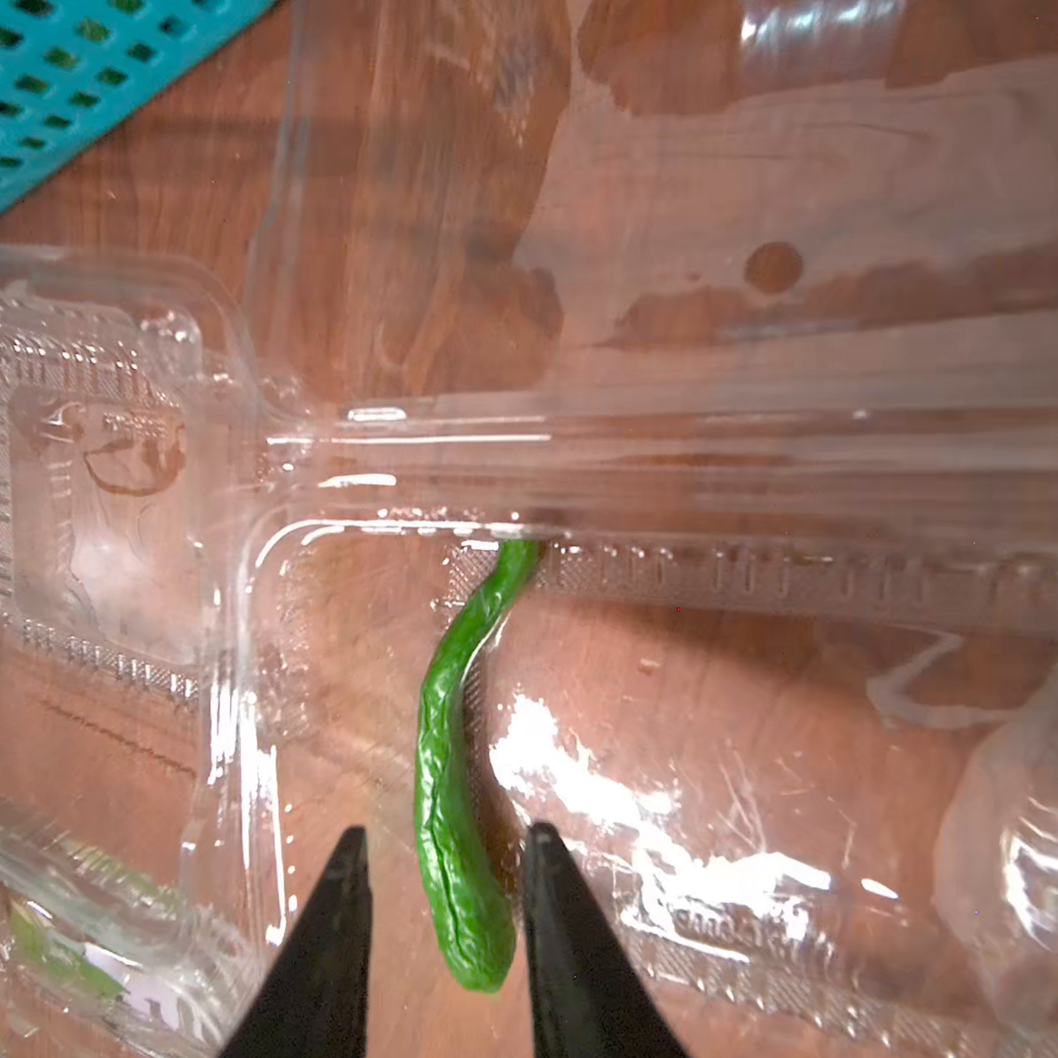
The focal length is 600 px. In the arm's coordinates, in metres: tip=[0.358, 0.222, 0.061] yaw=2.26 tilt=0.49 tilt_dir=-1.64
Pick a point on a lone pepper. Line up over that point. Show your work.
Lone pepper: at (443, 766)
Where the gripper would land: (543, 729)
Gap right in the image ≈ -0.022 m
Gap up in the image ≈ -0.009 m
Image right, in the arm's axes = (cos(yaw), sin(yaw)) = (cos(2.26), sin(2.26)) = (-0.636, 0.772)
Image up, in the arm's axes = (-sin(yaw), cos(yaw)) = (-0.772, -0.636)
Move = gap right × image right + gap up × image up = -0.022 × (-0.636, 0.772) + (-0.009) × (-0.772, -0.636) = (0.021, -0.011) m
Target = tip + move = (0.358, 0.222) + (0.021, -0.011) = (0.379, 0.211) m
Distance to move = √(0.021² + (-0.011)²) = 0.024 m
Lined up before moving (within 0.02 m)? 0.024 ≥ 0.02, so no
